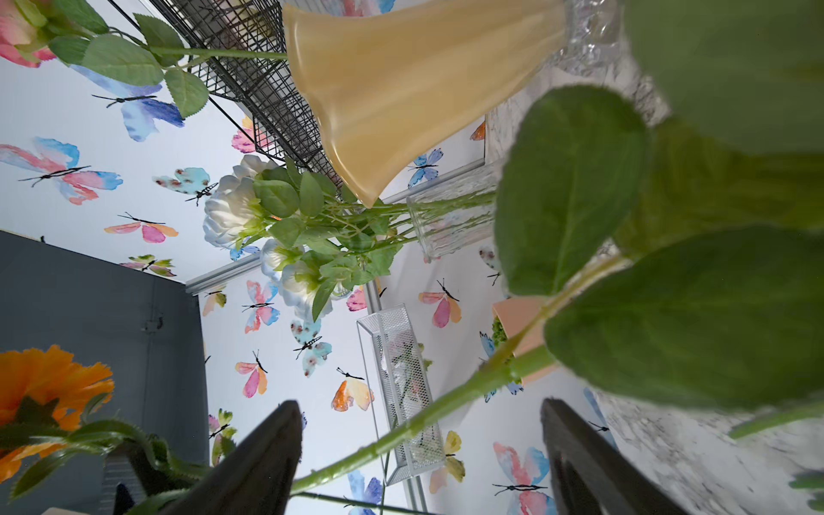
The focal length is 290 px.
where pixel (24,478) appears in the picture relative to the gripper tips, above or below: Below.
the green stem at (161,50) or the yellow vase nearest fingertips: The yellow vase.
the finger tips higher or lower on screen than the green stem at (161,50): Lower.
